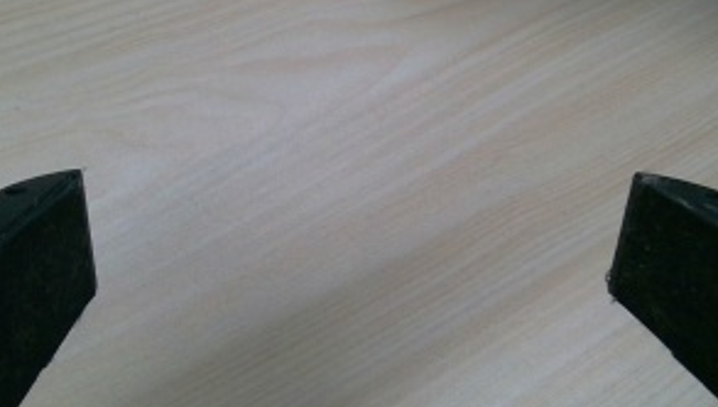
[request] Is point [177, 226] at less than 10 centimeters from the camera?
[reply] no
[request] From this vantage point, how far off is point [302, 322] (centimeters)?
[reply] Approximately 17.2 centimeters.
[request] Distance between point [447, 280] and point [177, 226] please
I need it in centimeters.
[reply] Just about 9.4 centimeters.
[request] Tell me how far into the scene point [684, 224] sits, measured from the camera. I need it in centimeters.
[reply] 8.3 centimeters.
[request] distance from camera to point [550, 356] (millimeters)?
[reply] The camera is 185 millimeters from point [550, 356].
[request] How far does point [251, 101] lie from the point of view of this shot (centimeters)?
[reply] Point [251, 101] sits about 19.8 centimeters away.
